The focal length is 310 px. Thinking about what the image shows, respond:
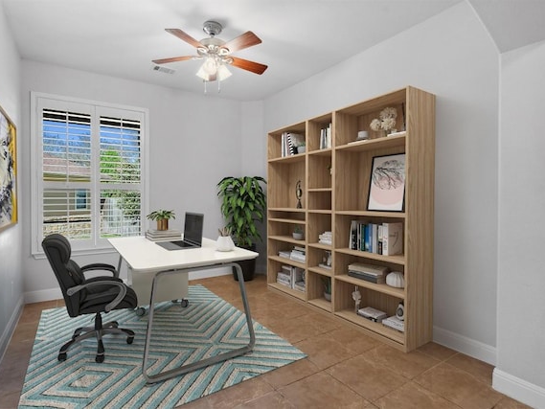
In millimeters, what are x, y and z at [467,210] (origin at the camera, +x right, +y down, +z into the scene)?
(1604, 47, 2622)

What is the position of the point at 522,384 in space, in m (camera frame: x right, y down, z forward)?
(1.55, 1.12, 1.99)

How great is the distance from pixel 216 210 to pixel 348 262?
2447 mm

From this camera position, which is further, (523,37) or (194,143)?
(194,143)

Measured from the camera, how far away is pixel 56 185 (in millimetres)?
3821

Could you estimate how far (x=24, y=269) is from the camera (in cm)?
367

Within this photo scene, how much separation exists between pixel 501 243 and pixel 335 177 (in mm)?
1547

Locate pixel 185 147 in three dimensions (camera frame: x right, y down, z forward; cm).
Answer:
(-134, -86, 476)

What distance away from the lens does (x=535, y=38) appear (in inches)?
75.0

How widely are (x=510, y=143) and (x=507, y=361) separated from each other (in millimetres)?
1405

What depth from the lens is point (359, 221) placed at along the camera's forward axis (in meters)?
3.30

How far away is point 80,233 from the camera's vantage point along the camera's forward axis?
157 inches

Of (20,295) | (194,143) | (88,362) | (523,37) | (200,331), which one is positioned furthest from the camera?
(194,143)

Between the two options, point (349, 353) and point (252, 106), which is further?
point (252, 106)

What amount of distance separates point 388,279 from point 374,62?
2.22 metres

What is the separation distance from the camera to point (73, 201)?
155 inches

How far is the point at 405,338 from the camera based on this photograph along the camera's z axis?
8.49 ft

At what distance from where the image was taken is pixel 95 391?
2.00 metres

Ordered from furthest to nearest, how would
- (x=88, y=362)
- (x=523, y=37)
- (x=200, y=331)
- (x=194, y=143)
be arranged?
(x=194, y=143)
(x=200, y=331)
(x=88, y=362)
(x=523, y=37)

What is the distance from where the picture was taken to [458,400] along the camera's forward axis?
6.54 feet

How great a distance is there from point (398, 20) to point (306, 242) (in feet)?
7.81

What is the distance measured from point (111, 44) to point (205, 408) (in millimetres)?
3503

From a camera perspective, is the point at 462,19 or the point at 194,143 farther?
the point at 194,143
